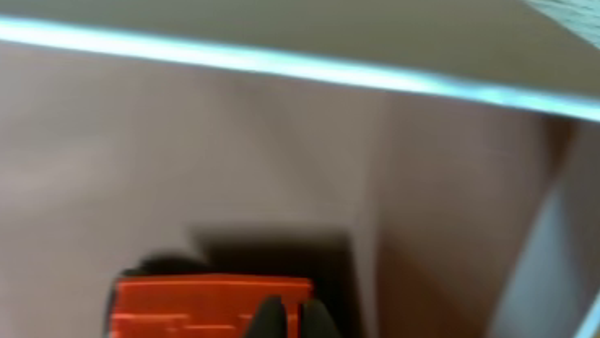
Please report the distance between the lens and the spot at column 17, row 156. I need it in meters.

About 0.147 m.

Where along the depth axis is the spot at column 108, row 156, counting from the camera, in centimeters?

About 14.9 cm.

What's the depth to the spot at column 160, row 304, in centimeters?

About 13.3 cm.

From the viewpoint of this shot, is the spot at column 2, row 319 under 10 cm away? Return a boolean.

False

